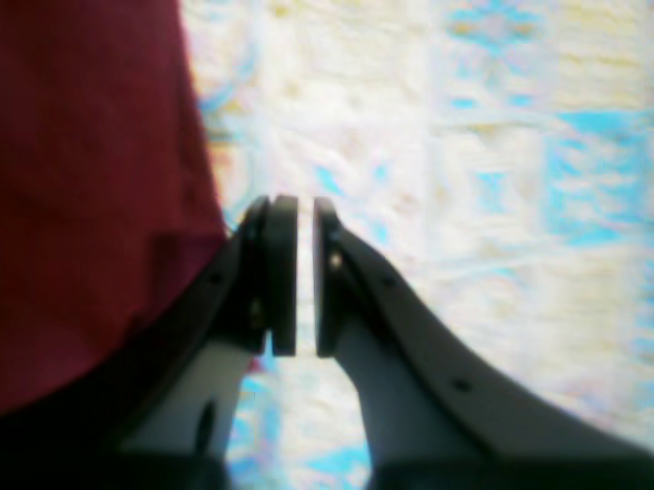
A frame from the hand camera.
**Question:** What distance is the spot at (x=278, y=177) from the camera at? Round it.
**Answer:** That's 0.17 m.

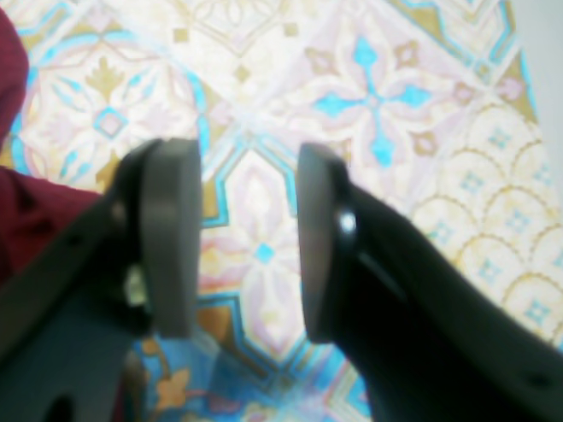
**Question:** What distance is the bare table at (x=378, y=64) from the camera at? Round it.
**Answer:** That's 0.23 m.

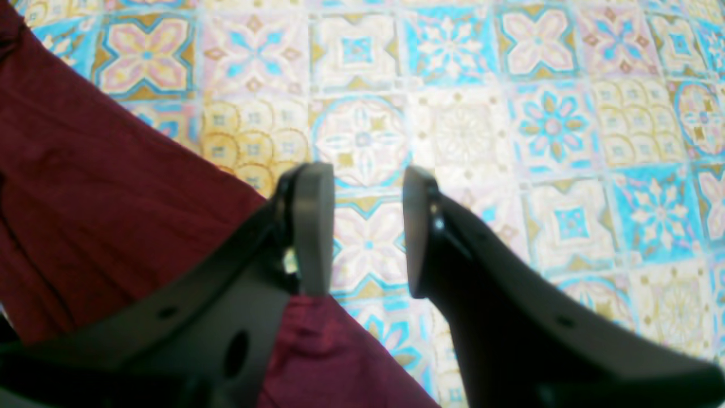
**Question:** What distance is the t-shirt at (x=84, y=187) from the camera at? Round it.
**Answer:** That's 0.23 m.

